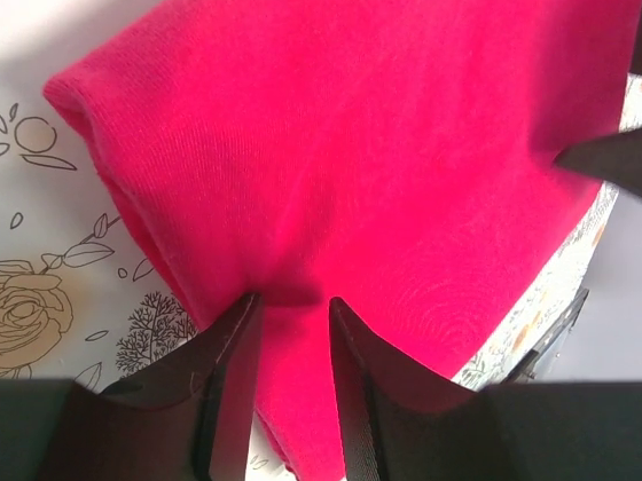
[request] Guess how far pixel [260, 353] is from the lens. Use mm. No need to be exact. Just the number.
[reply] 145
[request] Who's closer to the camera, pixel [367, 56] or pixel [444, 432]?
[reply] pixel [444, 432]
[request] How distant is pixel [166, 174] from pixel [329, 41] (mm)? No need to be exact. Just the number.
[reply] 56
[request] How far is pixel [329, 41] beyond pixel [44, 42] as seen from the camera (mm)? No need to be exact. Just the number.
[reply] 35
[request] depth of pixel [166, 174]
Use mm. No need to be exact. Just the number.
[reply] 98
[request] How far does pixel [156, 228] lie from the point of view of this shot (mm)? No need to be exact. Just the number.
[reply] 102
